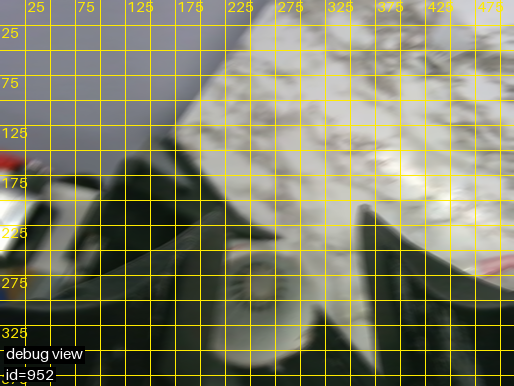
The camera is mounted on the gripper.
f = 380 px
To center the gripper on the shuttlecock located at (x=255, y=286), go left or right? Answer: left
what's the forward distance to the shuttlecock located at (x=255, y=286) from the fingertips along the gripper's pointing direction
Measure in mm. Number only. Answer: 10
